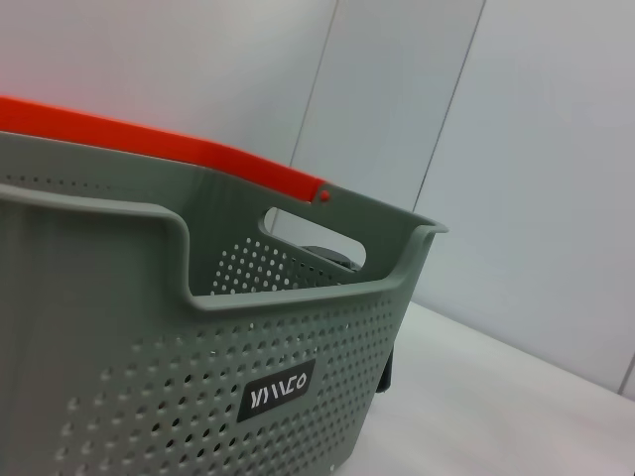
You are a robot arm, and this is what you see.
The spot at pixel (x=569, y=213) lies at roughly 89.0 centimeters from the camera.
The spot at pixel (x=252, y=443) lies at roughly 30.6 centimeters from the camera.
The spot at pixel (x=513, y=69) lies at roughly 91.5 centimeters from the camera.
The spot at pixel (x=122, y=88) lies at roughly 48.7 centimeters from the camera.
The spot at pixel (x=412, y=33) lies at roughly 79.4 centimeters from the camera.
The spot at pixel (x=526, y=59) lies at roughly 90.4 centimeters from the camera.
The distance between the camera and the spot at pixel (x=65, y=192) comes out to 45.5 centimeters.
